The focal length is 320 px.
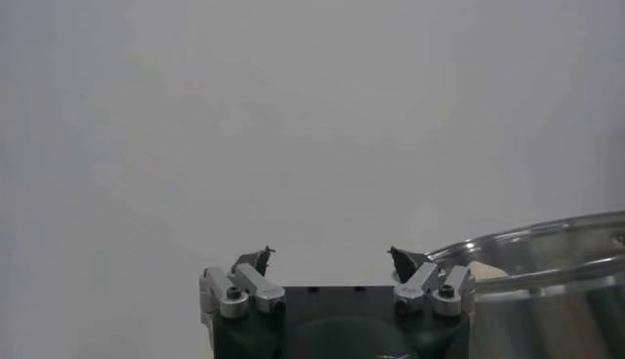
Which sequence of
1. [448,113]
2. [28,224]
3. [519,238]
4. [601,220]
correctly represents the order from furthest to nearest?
[448,113]
[28,224]
[519,238]
[601,220]

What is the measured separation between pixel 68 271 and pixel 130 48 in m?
0.456

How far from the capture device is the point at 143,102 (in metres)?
0.648

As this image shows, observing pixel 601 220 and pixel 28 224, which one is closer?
pixel 601 220

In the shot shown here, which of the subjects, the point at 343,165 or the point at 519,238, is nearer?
the point at 519,238

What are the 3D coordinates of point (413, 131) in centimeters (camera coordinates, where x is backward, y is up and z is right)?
(-72.9, 11.3, 22.6)

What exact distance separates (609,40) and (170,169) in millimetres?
1128

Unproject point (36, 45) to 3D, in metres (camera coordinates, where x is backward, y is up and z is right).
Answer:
(-0.627, 0.267, -0.547)

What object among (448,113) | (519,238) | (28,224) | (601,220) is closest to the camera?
(601,220)

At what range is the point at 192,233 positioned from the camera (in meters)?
0.643

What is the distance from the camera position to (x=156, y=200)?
638mm

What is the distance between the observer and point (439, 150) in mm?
731

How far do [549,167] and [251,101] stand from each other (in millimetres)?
710

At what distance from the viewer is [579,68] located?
0.807 metres

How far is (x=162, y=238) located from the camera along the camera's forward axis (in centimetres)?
63.3

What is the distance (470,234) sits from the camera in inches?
28.05

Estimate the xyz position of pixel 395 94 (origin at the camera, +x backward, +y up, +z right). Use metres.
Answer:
(-0.732, 0.198, 0.184)

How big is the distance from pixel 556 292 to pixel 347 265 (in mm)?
464

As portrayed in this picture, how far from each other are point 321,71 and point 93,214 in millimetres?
549

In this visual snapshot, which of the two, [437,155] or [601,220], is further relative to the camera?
[437,155]

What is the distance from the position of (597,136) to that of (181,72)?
98.9cm

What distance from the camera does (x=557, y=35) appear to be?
0.812m

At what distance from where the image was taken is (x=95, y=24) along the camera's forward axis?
64.8 centimetres
